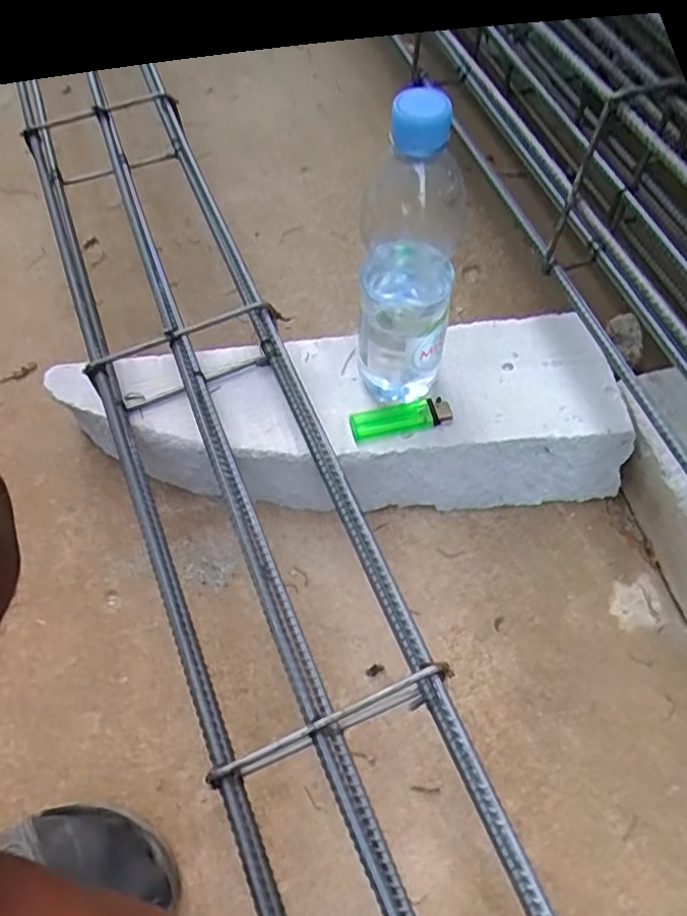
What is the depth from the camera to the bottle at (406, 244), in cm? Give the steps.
Opposite edges: (424, 83), (391, 404)
True size parallel to the image plane ~ 22.1 cm
Apparent size = sqrt((424 - 391)**2 + (404 - 83)**2) = 323 px
Focal length ~ 650 px
Depth = focal length * true size / apparent size = 650 * 22.1 / 323 = 44.5 cm
